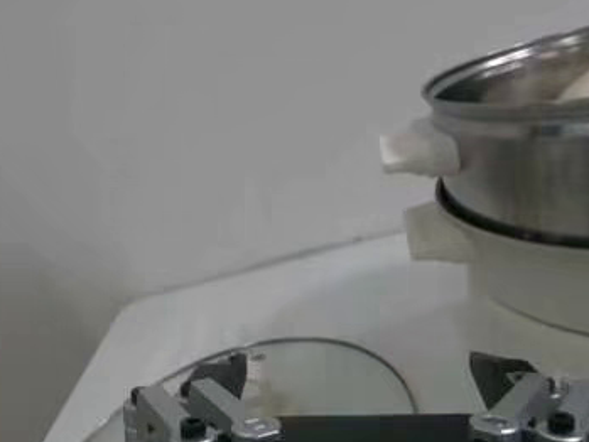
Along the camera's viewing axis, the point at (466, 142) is 30.5 centimeters out.
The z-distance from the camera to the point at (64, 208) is 70.3 centimeters.
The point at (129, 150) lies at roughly 68.5 centimeters from the camera.
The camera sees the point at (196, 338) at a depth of 59.4 centimeters.
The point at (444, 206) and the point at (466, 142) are 6.3 centimeters apart.
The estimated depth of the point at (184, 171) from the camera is 69.5 centimeters.
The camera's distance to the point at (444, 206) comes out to 35.8 centimeters.
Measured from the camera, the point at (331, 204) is 71.5 centimeters away.
